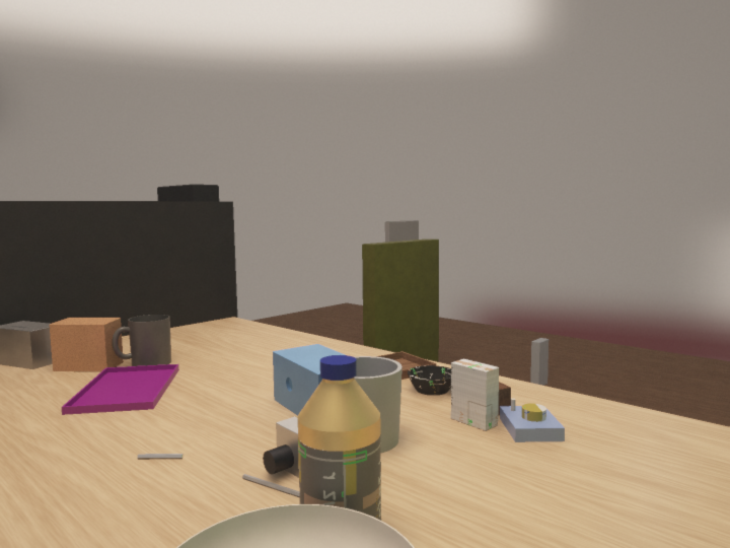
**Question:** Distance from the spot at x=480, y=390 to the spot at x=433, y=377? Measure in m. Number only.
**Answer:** 0.19

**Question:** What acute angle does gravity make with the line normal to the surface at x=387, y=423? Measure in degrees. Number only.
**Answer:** 87

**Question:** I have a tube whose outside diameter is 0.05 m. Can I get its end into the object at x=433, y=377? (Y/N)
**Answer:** Y

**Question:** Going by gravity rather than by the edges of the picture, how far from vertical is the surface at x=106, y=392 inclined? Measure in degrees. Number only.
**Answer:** 90

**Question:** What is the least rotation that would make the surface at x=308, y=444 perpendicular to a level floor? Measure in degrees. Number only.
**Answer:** 1

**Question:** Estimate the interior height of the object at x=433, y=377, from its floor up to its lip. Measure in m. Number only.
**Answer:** 0.02

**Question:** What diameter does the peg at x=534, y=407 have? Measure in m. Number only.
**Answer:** 0.03

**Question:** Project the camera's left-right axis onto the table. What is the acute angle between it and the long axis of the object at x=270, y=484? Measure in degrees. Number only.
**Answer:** 31

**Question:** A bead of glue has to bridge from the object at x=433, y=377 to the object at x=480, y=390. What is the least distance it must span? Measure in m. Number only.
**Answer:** 0.07

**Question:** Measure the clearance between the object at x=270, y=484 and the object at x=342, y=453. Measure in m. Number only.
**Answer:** 0.04

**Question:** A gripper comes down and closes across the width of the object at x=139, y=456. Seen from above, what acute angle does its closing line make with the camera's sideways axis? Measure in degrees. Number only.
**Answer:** 90

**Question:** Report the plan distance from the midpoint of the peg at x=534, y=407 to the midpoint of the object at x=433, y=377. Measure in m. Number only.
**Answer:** 0.19

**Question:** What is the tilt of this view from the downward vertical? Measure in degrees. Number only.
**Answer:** 83

